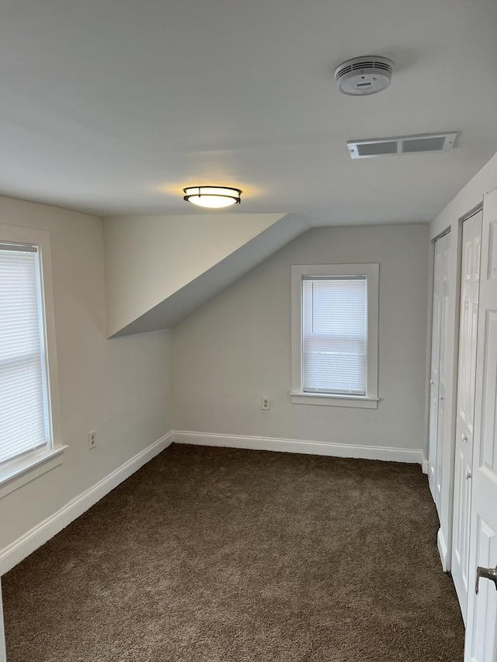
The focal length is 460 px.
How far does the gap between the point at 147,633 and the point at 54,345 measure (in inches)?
69.2

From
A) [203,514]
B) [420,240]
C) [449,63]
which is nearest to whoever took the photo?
[449,63]

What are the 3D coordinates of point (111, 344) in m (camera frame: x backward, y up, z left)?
(-3.67, -0.11, 1.09)

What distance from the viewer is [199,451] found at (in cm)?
454

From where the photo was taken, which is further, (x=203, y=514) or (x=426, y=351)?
(x=426, y=351)

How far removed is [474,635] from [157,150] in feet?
6.91

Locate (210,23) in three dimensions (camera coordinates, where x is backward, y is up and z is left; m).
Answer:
(-0.83, 0.56, 0.07)

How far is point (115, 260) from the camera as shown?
3539mm

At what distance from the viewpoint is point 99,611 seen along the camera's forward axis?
232 cm

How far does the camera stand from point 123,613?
232cm

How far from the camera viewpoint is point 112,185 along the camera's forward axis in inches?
90.0

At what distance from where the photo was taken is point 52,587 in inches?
99.0

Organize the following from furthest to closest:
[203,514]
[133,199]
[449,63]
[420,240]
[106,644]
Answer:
1. [420,240]
2. [203,514]
3. [133,199]
4. [106,644]
5. [449,63]

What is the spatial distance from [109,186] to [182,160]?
701mm

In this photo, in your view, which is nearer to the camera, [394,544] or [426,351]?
[394,544]

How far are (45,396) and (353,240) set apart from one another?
2.78 metres

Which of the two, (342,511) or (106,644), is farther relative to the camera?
(342,511)

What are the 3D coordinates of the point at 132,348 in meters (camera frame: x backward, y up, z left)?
(-3.97, -0.15, 1.00)

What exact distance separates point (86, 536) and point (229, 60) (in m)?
2.97

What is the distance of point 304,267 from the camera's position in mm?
4211

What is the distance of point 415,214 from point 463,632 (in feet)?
8.49

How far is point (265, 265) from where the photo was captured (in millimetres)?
4324

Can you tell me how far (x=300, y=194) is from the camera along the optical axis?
2.52m
